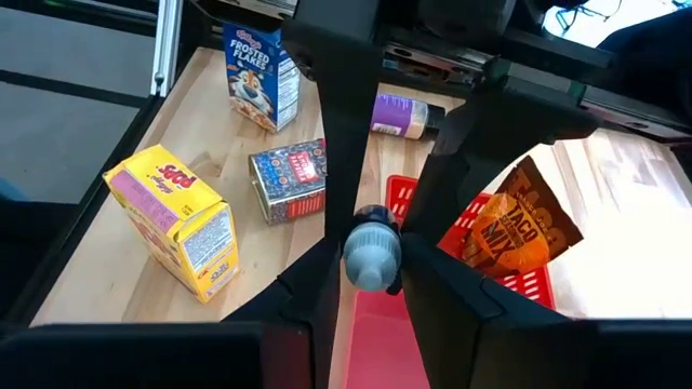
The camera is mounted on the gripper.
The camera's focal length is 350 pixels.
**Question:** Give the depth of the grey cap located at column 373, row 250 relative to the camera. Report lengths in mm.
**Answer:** roughly 96 millimetres

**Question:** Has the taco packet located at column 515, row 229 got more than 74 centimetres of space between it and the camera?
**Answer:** no

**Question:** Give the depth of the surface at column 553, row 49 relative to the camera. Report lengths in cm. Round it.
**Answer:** roughly 10 centimetres

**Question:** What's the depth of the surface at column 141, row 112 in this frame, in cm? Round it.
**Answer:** roughly 41 centimetres

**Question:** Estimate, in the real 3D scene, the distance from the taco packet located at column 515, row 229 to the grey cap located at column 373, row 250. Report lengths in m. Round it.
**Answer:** roughly 0.26 metres

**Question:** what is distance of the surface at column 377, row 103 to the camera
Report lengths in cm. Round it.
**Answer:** roughly 42 centimetres

